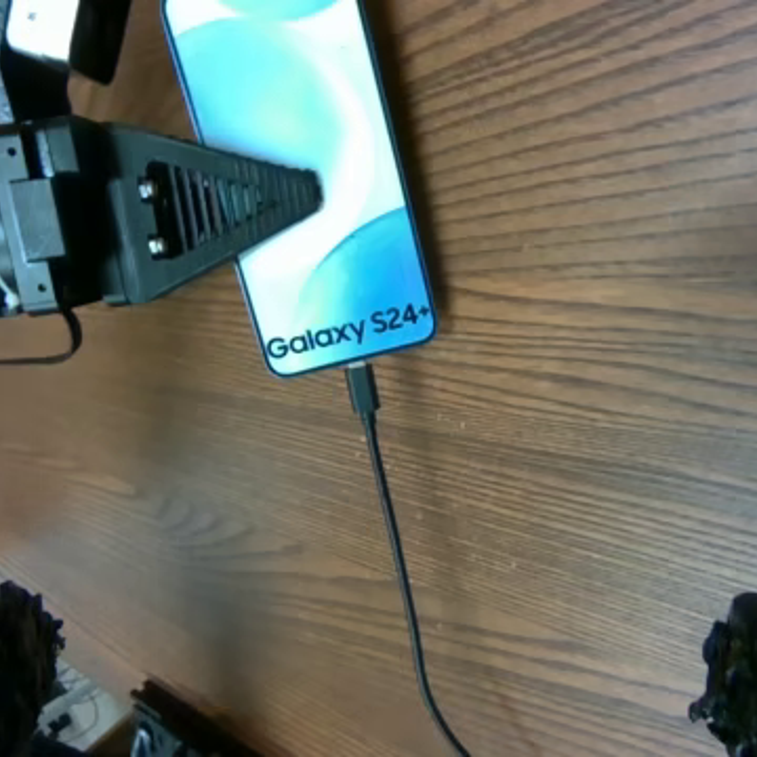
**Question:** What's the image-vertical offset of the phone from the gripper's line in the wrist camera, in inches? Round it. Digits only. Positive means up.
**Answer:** 3

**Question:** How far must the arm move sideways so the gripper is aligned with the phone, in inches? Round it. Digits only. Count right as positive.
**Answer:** -2

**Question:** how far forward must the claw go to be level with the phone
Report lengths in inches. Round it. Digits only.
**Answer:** 9

